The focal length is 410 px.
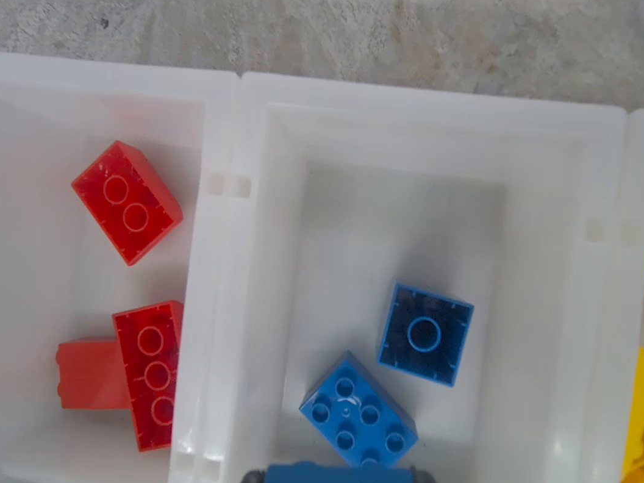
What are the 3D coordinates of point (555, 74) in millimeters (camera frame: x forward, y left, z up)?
(200, -116, 77)

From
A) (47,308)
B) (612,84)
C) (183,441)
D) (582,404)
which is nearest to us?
(582,404)

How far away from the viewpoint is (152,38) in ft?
0.766

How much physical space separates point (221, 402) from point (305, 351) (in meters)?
0.076

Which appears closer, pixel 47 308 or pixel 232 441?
pixel 232 441

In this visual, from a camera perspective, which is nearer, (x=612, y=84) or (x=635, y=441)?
(x=635, y=441)

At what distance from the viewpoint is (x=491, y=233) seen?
0.651 ft

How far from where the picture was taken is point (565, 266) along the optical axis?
0.124 meters

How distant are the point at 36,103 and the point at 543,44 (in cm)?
23.2

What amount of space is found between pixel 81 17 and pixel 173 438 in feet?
0.717

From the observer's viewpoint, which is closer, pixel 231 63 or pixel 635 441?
pixel 635 441

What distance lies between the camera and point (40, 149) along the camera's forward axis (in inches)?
7.99

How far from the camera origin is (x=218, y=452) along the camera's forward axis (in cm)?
13.9

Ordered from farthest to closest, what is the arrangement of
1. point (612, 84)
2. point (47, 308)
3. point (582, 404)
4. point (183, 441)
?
point (47, 308)
point (612, 84)
point (183, 441)
point (582, 404)

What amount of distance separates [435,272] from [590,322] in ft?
0.284

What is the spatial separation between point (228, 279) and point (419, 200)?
10.6cm

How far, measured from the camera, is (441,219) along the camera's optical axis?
20.1cm

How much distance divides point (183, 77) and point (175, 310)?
4.06 inches

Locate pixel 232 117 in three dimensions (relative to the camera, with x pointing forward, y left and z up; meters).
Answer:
(0.142, 0.030, 0.038)

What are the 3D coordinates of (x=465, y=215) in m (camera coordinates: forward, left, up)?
(0.200, -0.071, 0.012)

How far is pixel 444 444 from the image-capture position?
0.200 metres

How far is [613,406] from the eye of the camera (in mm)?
118

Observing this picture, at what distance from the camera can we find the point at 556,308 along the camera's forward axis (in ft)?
0.409
